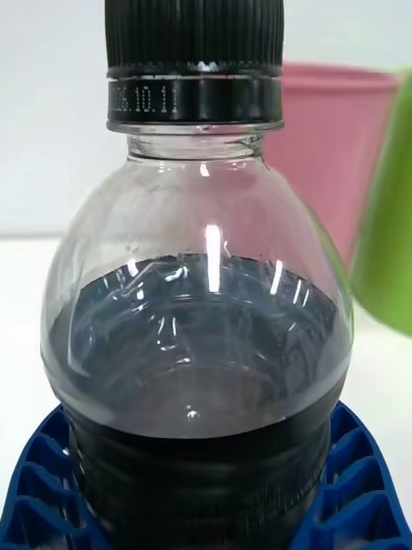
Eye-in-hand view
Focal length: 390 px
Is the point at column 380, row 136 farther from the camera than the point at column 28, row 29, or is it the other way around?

the point at column 28, row 29

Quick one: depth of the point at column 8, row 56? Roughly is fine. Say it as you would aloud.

forty-one centimetres

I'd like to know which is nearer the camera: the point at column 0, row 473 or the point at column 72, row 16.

the point at column 0, row 473

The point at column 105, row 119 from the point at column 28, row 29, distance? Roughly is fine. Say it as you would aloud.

eleven centimetres

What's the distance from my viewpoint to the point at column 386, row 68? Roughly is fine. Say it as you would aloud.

forty-two centimetres

